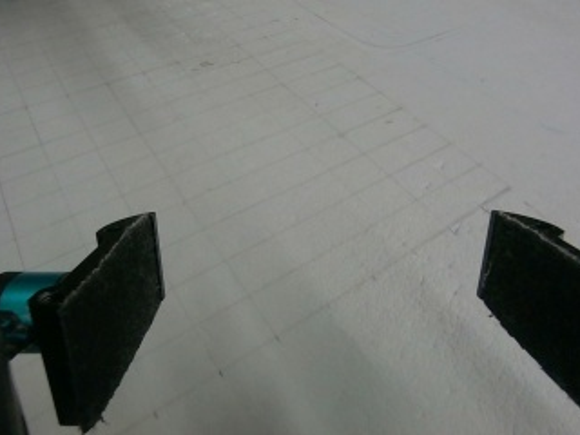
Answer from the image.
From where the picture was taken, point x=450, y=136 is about 22.7cm away.
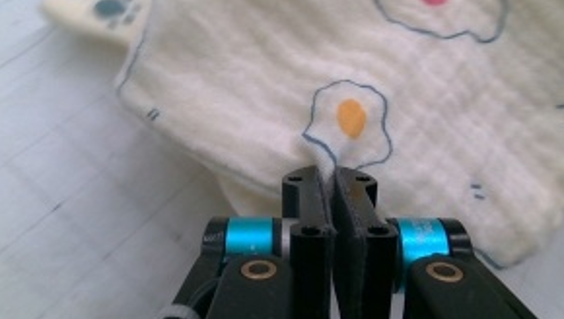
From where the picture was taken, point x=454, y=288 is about 6.6cm away.
